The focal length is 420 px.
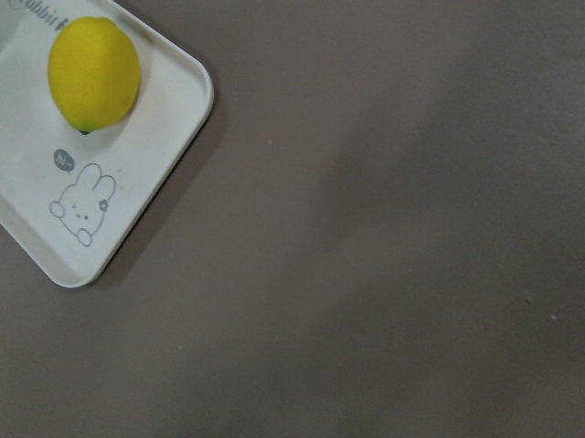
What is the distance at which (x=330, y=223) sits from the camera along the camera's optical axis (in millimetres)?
304

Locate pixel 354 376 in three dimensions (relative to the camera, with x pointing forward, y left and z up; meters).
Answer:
(0.290, -0.042, -0.109)

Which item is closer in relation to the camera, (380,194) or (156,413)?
(380,194)

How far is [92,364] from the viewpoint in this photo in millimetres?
358

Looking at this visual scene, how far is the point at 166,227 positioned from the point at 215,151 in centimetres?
7.5

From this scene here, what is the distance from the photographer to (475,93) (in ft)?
0.921

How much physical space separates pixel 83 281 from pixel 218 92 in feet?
0.632

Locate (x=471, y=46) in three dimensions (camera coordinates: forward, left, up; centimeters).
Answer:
(28.4, -11.9, 11.6)

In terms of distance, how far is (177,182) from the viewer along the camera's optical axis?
347 mm

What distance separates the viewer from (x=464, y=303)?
27.3 cm

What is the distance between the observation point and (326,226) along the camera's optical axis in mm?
305

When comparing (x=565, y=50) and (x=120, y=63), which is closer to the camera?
(x=565, y=50)

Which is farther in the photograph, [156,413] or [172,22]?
[172,22]

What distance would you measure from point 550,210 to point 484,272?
55 millimetres

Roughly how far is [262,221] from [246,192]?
2.7cm

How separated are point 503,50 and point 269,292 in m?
0.231

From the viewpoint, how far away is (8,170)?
405 millimetres

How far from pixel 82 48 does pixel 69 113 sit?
49mm

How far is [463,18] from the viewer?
0.287 meters

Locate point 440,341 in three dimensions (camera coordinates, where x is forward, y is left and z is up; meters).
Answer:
(0.275, -0.095, -0.081)

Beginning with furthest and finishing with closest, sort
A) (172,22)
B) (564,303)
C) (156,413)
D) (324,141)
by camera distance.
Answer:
(172,22) → (156,413) → (324,141) → (564,303)

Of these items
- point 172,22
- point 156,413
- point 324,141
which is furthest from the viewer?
point 172,22

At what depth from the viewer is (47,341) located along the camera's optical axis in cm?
37.6
